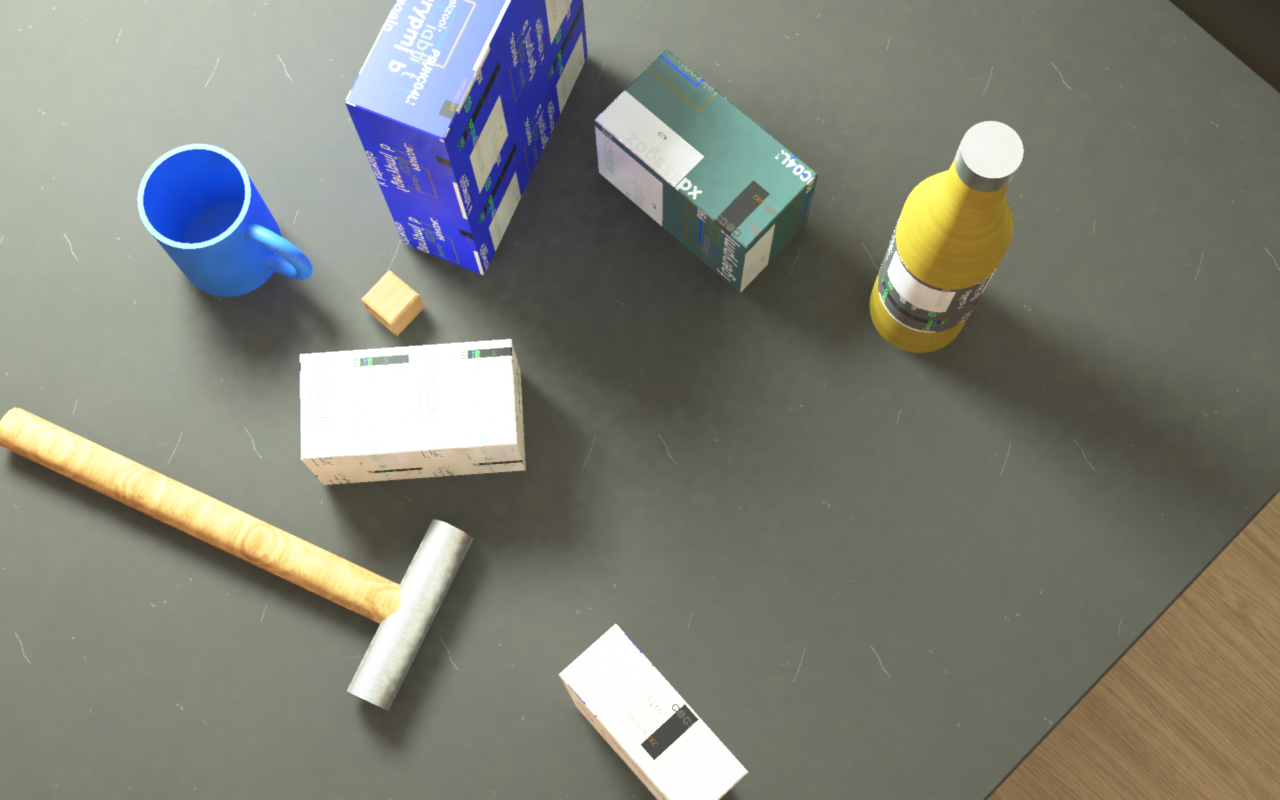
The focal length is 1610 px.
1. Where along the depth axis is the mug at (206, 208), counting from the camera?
1.018 metres.
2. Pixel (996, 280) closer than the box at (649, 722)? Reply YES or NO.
NO
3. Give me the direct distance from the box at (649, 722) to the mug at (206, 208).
0.469 metres
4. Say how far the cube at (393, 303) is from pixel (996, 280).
Somewhere around 0.373 metres.
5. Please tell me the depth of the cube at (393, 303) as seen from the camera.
Looks like 0.977 metres.
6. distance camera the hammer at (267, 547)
About 0.936 metres from the camera.
